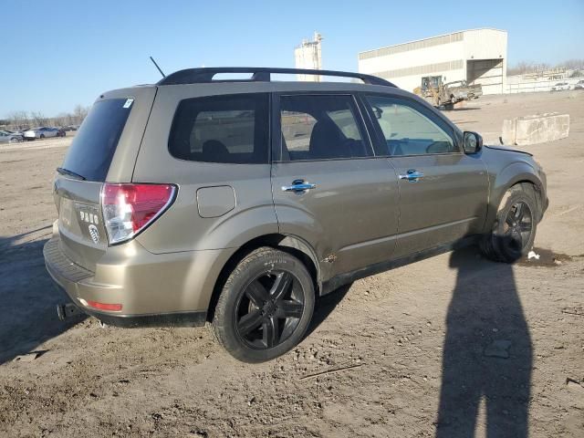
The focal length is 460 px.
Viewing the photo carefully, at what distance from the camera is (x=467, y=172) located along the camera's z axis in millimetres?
4195

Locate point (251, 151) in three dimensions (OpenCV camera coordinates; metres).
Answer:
(-0.27, -0.45, 3.13)

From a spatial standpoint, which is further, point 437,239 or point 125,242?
point 437,239

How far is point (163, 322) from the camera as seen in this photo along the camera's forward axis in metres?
2.90

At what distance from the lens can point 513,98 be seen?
52.2m

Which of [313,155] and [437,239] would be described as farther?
[437,239]

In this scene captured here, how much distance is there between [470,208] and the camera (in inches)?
169

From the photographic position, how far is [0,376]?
3.22 metres

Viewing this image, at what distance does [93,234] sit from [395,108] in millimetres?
2732

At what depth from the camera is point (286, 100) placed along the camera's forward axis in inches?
133

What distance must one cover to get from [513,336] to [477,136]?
1.84 metres

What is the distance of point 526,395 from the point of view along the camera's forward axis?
8.79 ft

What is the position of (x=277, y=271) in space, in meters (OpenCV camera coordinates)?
(-0.10, 0.36, 3.18)

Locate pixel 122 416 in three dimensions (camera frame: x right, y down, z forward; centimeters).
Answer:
(-101, 118, 276)

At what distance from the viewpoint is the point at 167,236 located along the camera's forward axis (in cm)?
272

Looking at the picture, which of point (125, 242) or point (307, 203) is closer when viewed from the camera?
point (125, 242)

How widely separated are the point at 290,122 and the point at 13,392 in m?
2.61

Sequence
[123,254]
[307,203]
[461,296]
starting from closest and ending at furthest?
1. [123,254]
2. [307,203]
3. [461,296]

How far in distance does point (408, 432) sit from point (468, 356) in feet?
2.96

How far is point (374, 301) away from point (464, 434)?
1.76 meters

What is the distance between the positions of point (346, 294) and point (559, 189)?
5.42 metres

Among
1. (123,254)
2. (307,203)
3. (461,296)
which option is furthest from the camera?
(461,296)

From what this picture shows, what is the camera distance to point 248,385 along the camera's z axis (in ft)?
9.85
